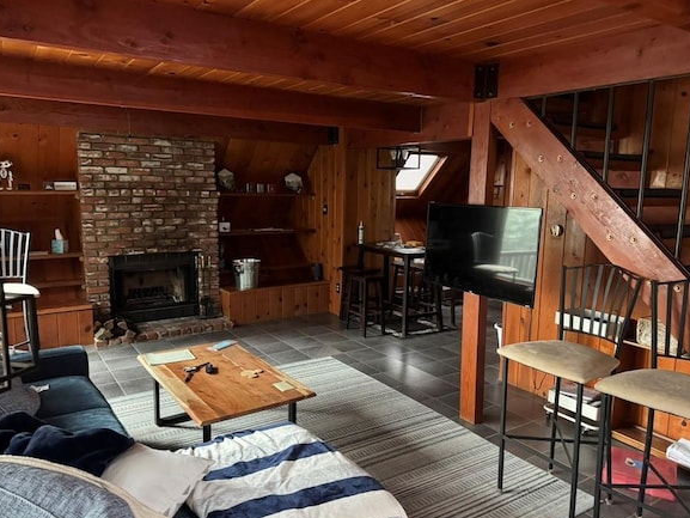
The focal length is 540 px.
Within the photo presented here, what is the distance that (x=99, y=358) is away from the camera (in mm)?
4942

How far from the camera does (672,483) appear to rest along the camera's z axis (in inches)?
110

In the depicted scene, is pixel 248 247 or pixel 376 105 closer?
pixel 376 105

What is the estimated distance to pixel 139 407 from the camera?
3.82m

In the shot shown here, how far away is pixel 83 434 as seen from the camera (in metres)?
1.80

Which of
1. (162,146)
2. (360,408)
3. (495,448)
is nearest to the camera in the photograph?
(495,448)

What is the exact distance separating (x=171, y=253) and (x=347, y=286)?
6.62ft

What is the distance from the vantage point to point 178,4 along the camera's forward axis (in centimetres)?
229

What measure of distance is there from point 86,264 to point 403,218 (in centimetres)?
455

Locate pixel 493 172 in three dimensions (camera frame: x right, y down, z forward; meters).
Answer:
(0.95, -0.55, 3.43)

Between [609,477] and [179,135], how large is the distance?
16.3 ft

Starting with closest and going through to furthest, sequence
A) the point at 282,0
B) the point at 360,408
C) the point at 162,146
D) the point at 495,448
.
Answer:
the point at 282,0 → the point at 495,448 → the point at 360,408 → the point at 162,146

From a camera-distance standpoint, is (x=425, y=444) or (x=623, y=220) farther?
(x=425, y=444)

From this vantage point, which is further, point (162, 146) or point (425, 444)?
point (162, 146)

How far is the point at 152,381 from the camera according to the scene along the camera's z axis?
430cm

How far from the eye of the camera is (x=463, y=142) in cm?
696

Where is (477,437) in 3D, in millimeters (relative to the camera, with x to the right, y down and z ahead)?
(844, 1134, 3383)

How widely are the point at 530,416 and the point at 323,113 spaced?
276 cm

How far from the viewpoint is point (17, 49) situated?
307cm

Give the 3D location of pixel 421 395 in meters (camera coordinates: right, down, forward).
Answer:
(0.59, 1.04, 4.08)

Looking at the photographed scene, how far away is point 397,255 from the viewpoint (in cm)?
569

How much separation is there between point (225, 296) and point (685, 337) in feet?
15.6

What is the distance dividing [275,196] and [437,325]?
262 centimetres
